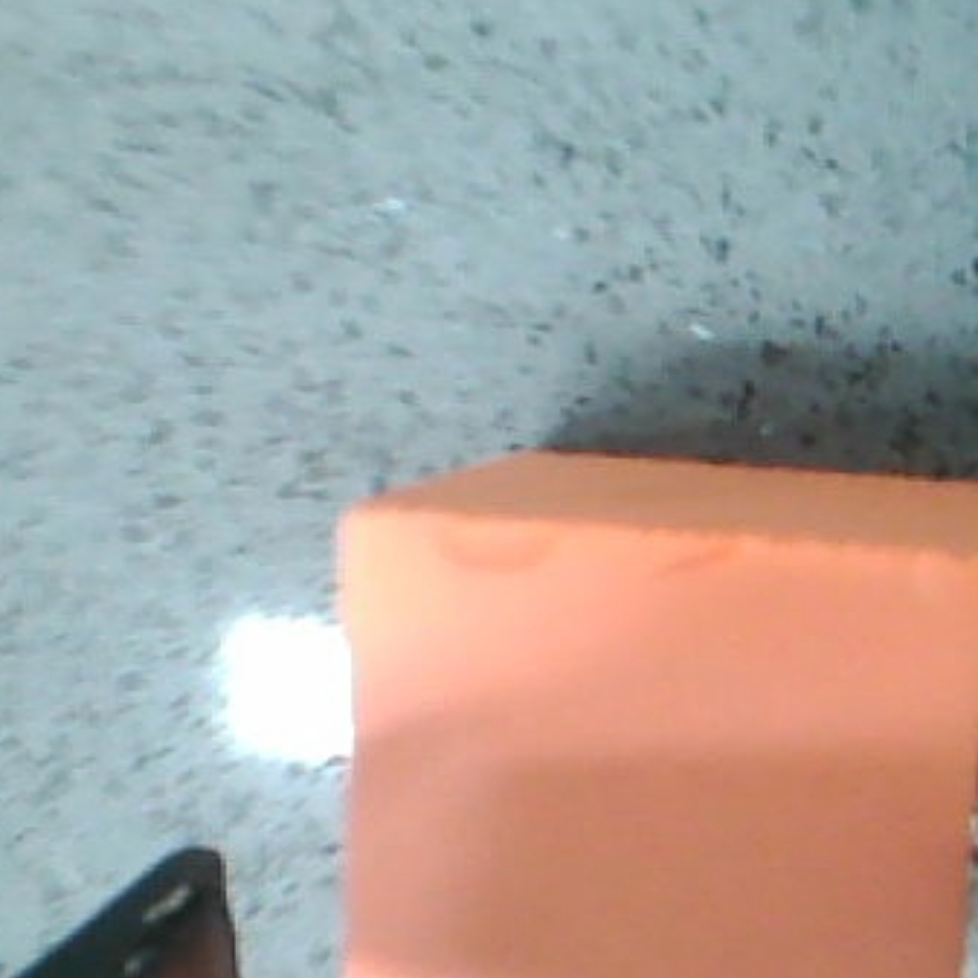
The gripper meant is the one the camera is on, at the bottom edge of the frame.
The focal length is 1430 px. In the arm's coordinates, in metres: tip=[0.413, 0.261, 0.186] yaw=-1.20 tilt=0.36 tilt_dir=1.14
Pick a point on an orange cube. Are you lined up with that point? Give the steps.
Orange cube: pixel (674, 697)
Going straight down, the gripper lands at: (714, 896)
Offset right in the picture ≈ -0.003 m
Offset up in the picture ≈ 0.018 m
Picture right, in the arm's axes = (cos(yaw), sin(yaw)) = (cos(-1.20), sin(-1.20)) = (0.362, -0.932)
Picture up, in the arm's axes = (-sin(yaw), cos(yaw)) = (0.932, 0.362)
Move = offset right * picture right + offset up * picture up = -0.003 * (0.362, -0.932) + 0.018 * (0.932, 0.362) = (0.016, 0.009) m
Goal = tip + move = (0.413, 0.261) + (0.016, 0.009) = (0.429, 0.270) m
Length of the move = sqrt(0.016^2 + 0.009^2) = 0.018 m
Lined up (within 0.02 m)? 0.018 < 0.02, so yes
